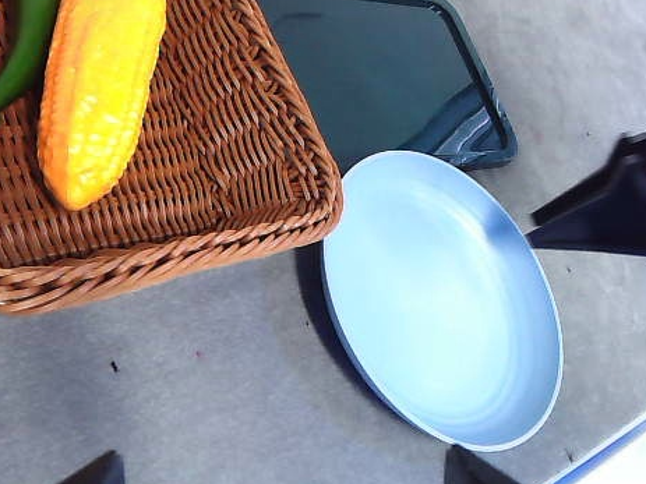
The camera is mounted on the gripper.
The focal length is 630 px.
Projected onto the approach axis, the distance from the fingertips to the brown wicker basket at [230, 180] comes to 24.0 centimetres.
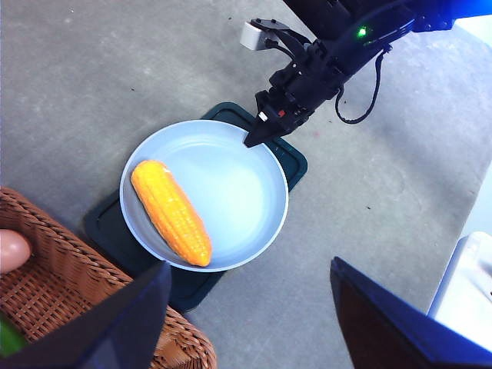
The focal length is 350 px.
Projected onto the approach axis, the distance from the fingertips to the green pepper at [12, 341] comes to 13.8 centimetres.
